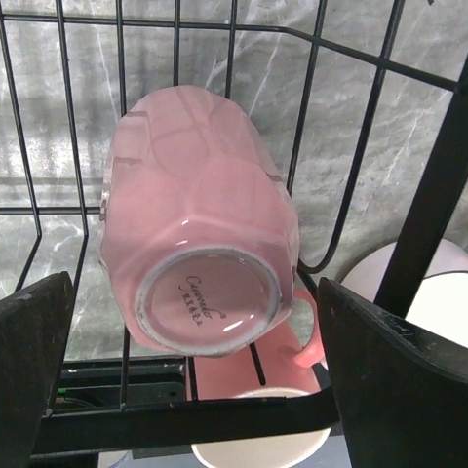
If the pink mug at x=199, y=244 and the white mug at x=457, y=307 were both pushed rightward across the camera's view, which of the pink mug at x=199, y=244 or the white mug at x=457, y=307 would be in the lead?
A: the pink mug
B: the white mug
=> B: the white mug
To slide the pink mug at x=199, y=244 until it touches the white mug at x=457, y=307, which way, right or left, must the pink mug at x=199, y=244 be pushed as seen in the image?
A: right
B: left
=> A: right
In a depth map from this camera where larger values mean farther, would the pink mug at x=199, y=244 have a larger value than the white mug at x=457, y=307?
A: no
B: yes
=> A: no
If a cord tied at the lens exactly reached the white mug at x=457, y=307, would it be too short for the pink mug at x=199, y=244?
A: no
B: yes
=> A: no
